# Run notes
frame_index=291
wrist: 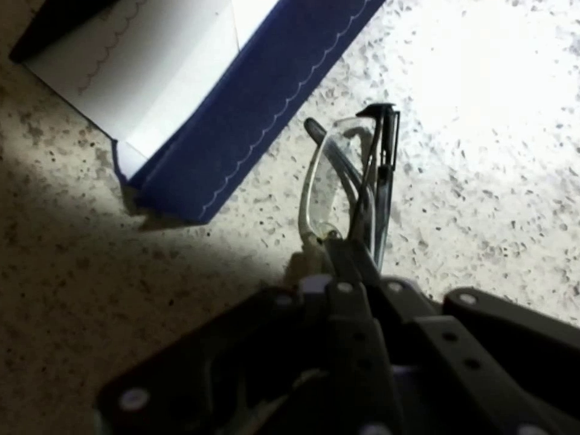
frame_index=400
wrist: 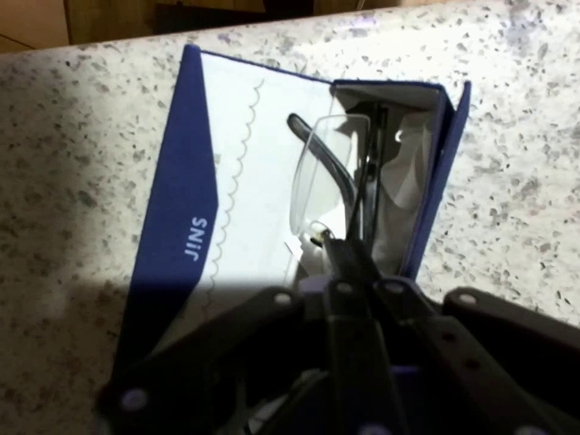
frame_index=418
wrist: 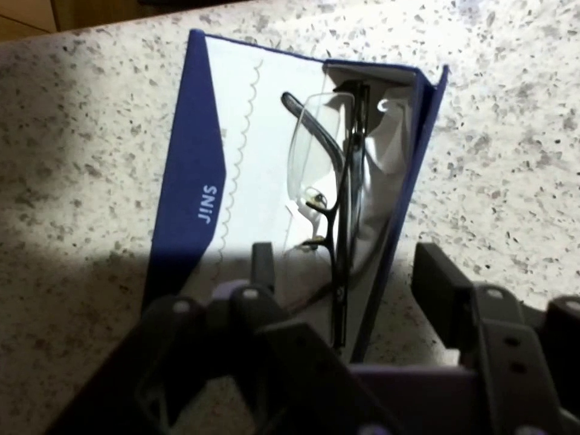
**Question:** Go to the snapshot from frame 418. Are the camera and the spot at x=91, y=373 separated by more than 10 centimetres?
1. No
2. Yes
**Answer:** 2

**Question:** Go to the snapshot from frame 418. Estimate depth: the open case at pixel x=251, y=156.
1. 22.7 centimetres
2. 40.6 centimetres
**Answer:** 1

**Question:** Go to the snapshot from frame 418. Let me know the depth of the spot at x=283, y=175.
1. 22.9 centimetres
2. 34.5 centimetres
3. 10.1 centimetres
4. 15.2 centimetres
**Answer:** 1

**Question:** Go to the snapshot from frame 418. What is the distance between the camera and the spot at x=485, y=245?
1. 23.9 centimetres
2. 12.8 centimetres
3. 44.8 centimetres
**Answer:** 1

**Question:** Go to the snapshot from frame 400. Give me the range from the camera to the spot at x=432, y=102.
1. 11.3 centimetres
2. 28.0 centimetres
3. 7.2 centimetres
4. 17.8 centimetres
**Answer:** 4

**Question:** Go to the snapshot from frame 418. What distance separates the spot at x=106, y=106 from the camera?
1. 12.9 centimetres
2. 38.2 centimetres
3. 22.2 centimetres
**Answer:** 3

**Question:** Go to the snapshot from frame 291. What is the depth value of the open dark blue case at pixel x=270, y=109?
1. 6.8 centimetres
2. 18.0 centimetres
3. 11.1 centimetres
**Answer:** 2

